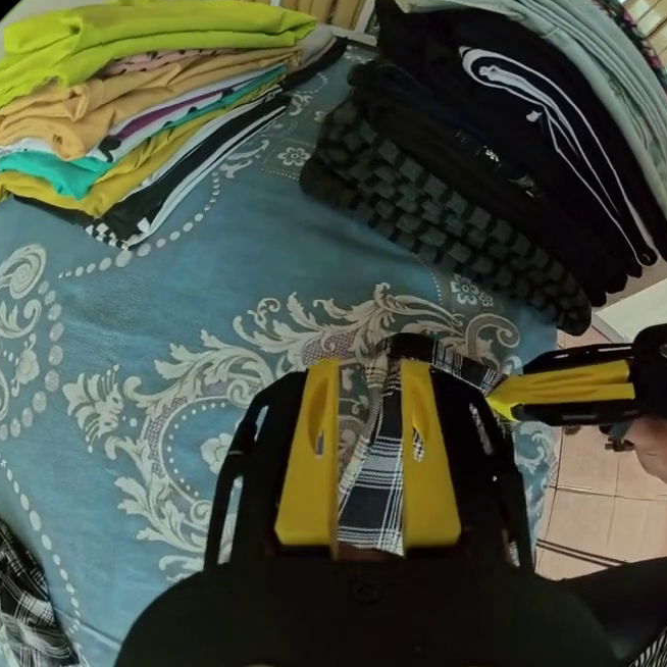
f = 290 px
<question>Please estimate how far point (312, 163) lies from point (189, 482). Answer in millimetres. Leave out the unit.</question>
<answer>379</answer>
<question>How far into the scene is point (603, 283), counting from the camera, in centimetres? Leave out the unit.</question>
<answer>30.1</answer>
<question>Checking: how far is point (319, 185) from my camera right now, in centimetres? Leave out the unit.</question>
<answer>34.0</answer>
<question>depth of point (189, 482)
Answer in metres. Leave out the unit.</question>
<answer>0.228</answer>
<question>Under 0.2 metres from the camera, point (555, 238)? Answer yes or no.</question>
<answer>No</answer>
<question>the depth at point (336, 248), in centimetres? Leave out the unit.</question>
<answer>34.2</answer>
